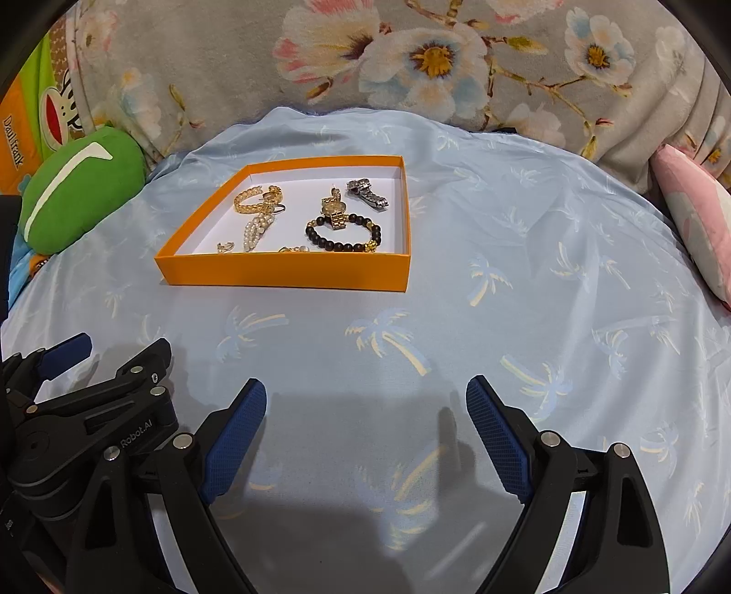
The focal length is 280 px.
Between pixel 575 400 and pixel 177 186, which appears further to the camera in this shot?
pixel 177 186

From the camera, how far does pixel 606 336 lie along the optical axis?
157 mm

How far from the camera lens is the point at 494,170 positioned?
312mm

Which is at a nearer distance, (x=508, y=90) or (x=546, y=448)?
(x=546, y=448)

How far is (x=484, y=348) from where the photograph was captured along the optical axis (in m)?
0.158

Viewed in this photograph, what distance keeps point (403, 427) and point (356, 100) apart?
0.496 metres

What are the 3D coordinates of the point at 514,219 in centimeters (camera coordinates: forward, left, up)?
(26.1, -15.6, 9.3)

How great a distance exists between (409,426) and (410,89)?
0.485 m

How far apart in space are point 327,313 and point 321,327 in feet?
0.039

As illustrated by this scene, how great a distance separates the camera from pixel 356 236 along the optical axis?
240 millimetres

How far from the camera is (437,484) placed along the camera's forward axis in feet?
0.350

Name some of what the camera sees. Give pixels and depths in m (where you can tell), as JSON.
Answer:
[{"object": "silver watch band", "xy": [368, 194]}, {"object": "pale blue palm-print sheet", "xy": [525, 292], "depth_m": 0.189}, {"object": "black bead bracelet", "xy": [343, 235]}]

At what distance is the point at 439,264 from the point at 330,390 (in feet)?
0.419

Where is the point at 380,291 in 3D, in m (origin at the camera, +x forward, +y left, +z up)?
(0.193, -0.009, 0.011)

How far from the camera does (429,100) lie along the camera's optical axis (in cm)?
37.9

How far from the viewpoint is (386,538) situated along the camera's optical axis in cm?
9.0

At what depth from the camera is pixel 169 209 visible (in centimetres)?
31.3

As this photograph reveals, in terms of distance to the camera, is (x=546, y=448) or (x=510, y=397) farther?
(x=510, y=397)
